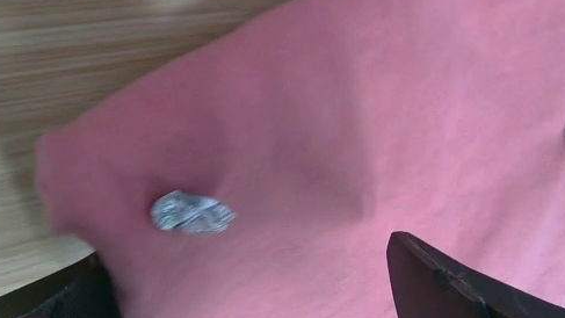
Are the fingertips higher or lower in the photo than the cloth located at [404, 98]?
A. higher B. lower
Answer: B
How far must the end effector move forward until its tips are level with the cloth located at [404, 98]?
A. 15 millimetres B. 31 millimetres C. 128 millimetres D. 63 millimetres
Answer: B
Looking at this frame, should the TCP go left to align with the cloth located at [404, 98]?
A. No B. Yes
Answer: A
